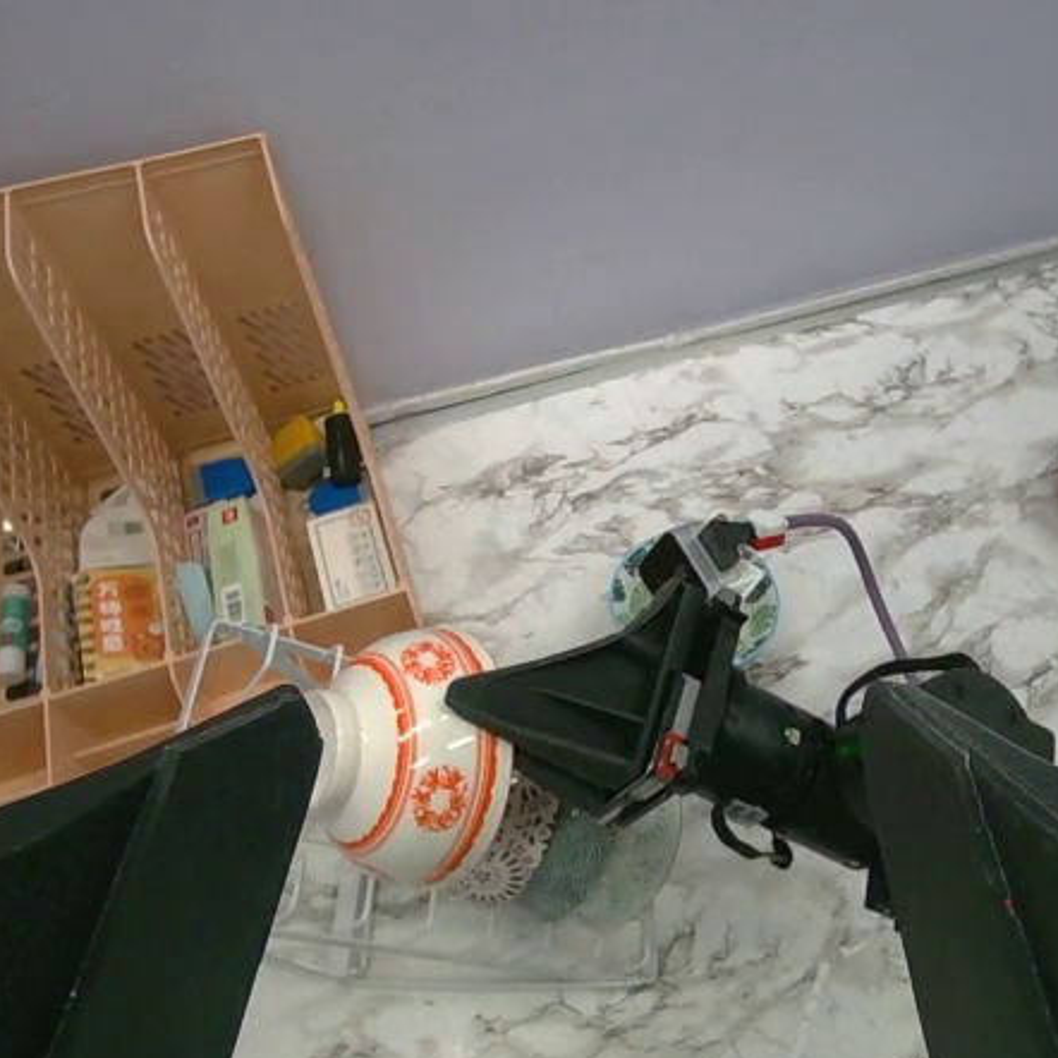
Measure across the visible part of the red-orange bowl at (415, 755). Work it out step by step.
True span ≈ 10.4 cm
Edge pixels: (402, 634), (416, 887)
Span in pixels = √((416 − 402)² + (887 − 634)²) = 253 px
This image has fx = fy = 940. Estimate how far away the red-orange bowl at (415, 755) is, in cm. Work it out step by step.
Depth = focal length × true span ÷ span in pixels = 940 × 10.4 ÷ 253 = 38.6 cm
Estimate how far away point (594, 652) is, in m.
0.398
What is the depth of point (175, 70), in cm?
57.9
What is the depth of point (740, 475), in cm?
80.7
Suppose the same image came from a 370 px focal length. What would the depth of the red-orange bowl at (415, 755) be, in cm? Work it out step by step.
Depth = focal length × true span ÷ span in pixels = 370 × 10.4 ÷ 253 = 15.2 cm
